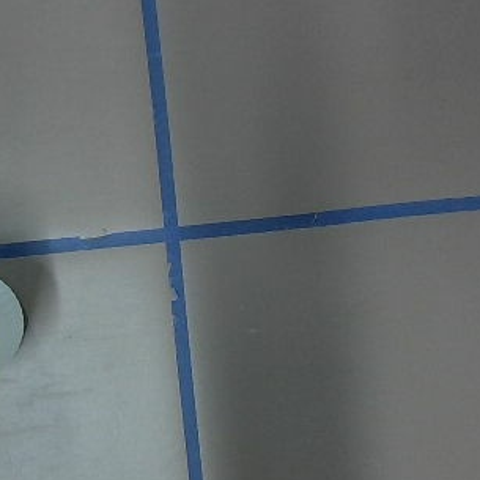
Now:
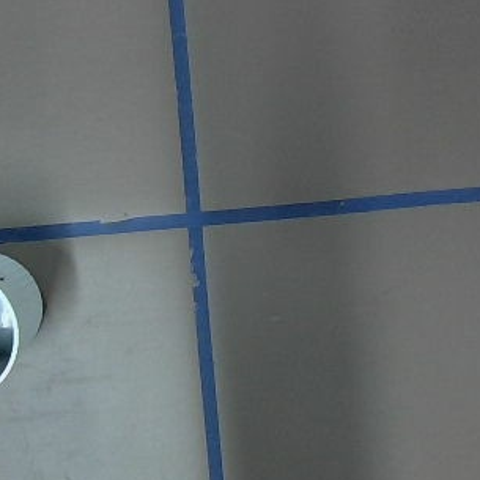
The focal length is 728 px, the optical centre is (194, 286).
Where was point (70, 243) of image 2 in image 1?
[50, 259]
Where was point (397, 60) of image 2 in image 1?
[366, 78]
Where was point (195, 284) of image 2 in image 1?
[174, 297]
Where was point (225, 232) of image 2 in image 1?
[202, 246]
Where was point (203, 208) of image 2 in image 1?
[181, 223]
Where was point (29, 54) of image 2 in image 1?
[7, 76]
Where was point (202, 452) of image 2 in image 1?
[183, 464]
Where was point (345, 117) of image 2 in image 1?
[317, 133]
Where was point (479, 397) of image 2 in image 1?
[454, 405]
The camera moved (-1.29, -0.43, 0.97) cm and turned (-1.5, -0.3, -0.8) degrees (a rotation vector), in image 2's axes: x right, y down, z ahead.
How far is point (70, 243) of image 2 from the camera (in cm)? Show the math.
Same point in image 1: (50, 259)
Lens distortion: small
Without the rotation = (50, 259) rotated by (1.5, 0.3, 0.8) degrees = (54, 238)
Parallax in x = 54 - 70 = -16 px
Pixels from centre = 54 - 194 = -140 px
Depth = (focal length × move right - pixels from centre × move ahead) / parallax = (728 × (-1.29) - (-140) × 0.97) / (-16) = (-939.12 - (-135.8)) / (-16) = -803.32 / (-16) = 50.2 cm
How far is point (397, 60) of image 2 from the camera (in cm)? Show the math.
Same point in image 1: (366, 78)
Lens distortion: small
Without the rotation = (366, 78) rotated by (1.5, 0.3, 0.8) degrees = (374, 59)
Parallax in x = 374 - 397 = -23 px
Pixels from centre = 374 - 194 = 180 px
Depth = (focal length × move right - pixels from centre × move ahead) / parallax = (728 × (-1.29) - 180 × 0.97) / (-23) = (-939.12 - 174.6) / (-23) = -1113.72 / (-23) = 48.4 cm
